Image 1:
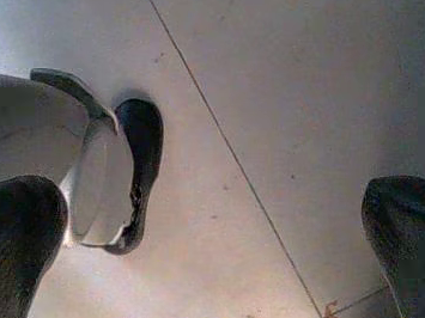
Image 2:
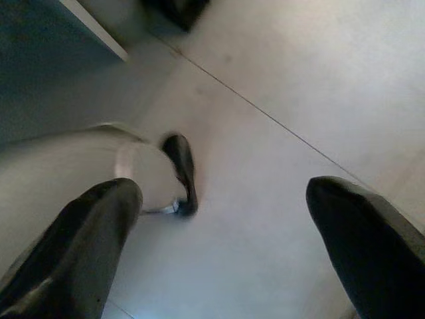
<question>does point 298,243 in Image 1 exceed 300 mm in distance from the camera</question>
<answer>Yes.</answer>
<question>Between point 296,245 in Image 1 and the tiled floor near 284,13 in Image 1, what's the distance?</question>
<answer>Approximately 291 mm.</answer>
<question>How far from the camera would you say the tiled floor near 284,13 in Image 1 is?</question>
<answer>Approximately 587 mm.</answer>
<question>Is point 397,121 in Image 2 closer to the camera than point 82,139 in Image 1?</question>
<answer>No.</answer>
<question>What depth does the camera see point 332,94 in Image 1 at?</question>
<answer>Approximately 603 mm.</answer>
